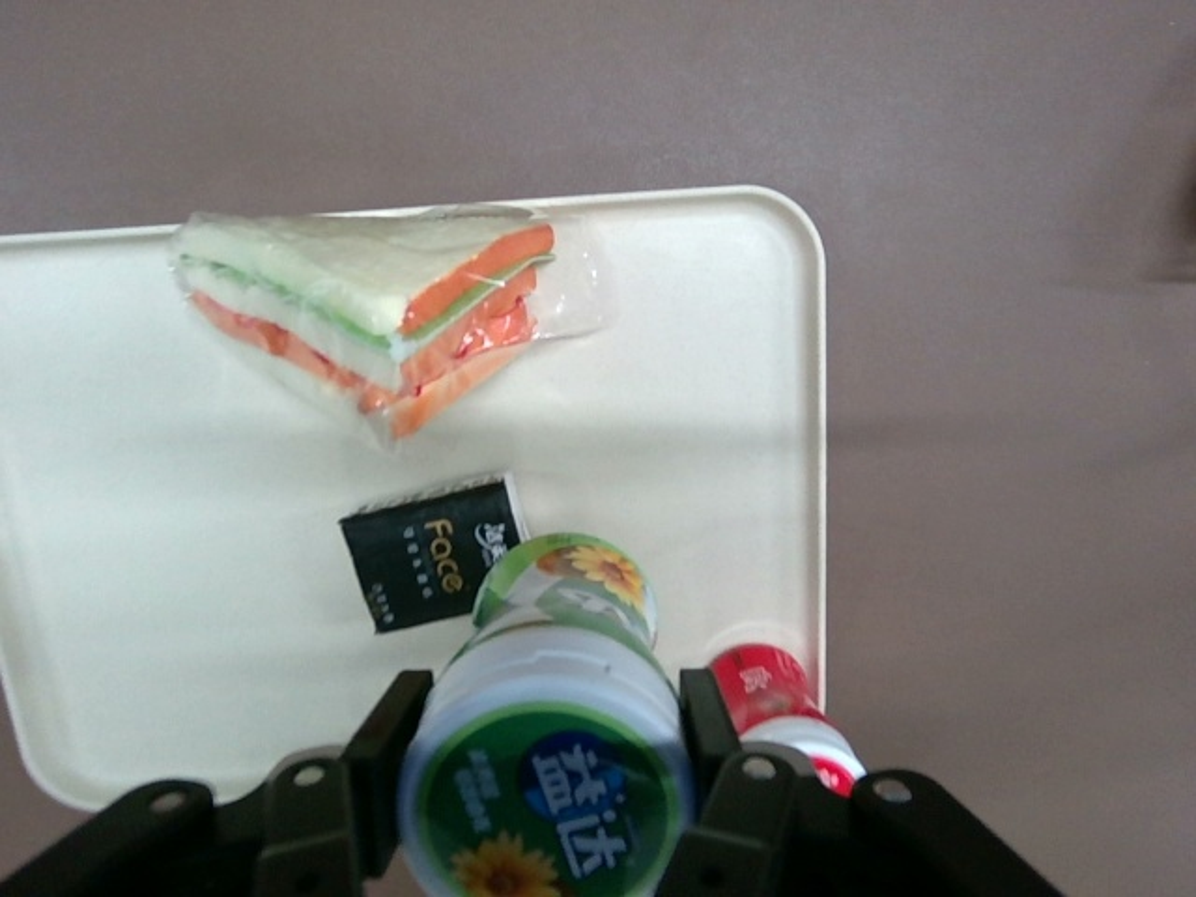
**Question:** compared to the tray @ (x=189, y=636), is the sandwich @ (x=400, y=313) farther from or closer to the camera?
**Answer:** closer

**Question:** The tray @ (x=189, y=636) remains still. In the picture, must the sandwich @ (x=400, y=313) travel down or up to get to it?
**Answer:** down

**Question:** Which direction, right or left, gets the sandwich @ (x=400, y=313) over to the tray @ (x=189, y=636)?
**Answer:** left

